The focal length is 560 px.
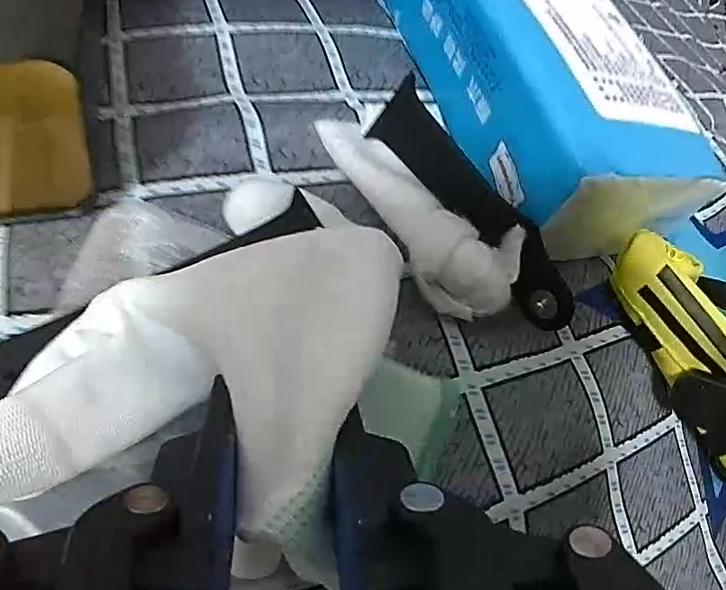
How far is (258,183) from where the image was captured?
0.16 metres

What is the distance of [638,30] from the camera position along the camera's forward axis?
1.102 ft

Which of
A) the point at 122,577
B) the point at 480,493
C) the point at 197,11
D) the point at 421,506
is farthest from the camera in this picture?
the point at 197,11

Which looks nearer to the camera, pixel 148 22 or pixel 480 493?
pixel 480 493

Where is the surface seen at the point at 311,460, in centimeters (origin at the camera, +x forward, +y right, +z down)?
(10.0, -0.9, 3.1)

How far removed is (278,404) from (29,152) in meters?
0.09

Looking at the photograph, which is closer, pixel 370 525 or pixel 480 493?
pixel 370 525

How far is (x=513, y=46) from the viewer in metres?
0.16

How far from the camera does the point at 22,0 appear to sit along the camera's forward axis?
0.10 m

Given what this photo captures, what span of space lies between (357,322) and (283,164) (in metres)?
0.08

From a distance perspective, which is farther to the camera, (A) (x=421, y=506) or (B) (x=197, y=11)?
(B) (x=197, y=11)

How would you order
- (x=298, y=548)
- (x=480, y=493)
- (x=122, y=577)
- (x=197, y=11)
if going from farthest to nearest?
(x=197, y=11) → (x=480, y=493) → (x=298, y=548) → (x=122, y=577)

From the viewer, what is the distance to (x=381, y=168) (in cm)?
17.8

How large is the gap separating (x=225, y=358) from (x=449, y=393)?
6.9 centimetres

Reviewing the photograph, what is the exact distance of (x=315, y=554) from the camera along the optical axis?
0.10 m

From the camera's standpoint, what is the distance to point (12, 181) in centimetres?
12.5

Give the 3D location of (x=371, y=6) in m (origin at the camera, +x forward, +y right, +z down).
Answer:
(0.236, 0.008, -0.135)

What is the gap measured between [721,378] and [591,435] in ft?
0.16

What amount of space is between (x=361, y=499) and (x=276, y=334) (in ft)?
0.13

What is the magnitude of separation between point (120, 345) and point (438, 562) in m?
0.08

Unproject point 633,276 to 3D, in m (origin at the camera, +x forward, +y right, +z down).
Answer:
(0.182, 0.098, -0.005)

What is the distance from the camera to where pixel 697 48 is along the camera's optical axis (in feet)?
1.20

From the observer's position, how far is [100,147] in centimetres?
15.8
